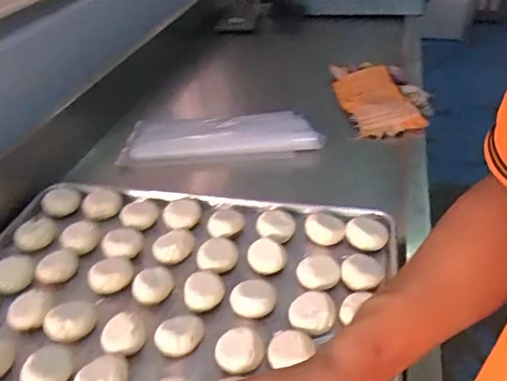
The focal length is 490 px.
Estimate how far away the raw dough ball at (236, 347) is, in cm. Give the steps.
Opposite edges: (214, 350), (264, 350)
True size ≈ 5.8 cm
Size in pixels = 264 − 214 = 50 px
Distance = focal length × true size / size in pixels = 490 × 5.8 / 50 = 56.8 cm
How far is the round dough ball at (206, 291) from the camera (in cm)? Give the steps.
Opposite edges: (204, 270), (204, 311)
True size ≈ 5.5 cm
Size in pixels = 311 − 270 = 41 px
Distance = focal length × true size / size in pixels = 490 × 5.5 / 41 = 65.7 cm
